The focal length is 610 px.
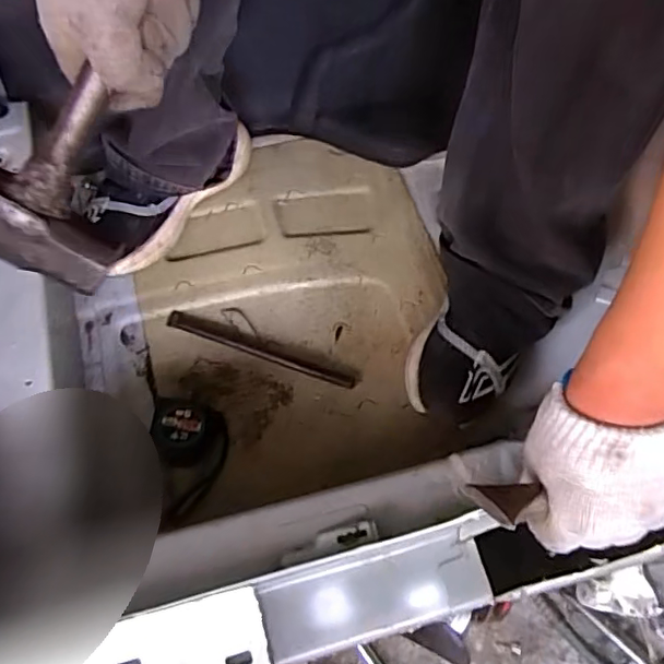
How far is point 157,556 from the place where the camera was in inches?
19.78

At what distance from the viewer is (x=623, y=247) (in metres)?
0.698

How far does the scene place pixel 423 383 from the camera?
0.617 m

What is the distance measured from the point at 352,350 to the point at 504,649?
0.516 meters

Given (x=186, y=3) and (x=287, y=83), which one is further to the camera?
(x=287, y=83)

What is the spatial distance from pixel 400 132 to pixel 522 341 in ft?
1.135

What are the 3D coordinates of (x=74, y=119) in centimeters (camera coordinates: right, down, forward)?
(-17.3, -14.3, 41.2)

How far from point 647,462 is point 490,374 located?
26.2 cm

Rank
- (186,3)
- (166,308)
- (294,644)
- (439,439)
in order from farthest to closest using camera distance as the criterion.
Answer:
(166,308), (439,439), (294,644), (186,3)

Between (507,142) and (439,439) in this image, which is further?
(439,439)

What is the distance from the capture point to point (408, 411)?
0.657 m

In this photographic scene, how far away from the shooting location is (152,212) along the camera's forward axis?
70.6cm

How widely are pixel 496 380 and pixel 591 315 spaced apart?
155 millimetres

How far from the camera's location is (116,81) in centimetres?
38.1

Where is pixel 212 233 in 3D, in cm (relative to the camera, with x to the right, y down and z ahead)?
(-14.9, -12.3, 76.3)

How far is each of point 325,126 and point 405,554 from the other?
54.9 centimetres

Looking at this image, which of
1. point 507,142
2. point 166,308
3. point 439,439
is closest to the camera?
point 507,142

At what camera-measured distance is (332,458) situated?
25.37 inches

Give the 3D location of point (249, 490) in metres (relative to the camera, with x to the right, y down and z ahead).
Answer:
(-0.084, 0.162, 0.626)

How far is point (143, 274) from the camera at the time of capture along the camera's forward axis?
2.359 feet

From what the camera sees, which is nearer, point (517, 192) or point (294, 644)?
point (294, 644)

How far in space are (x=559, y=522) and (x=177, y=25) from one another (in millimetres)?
394

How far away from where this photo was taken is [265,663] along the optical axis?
45.4 centimetres
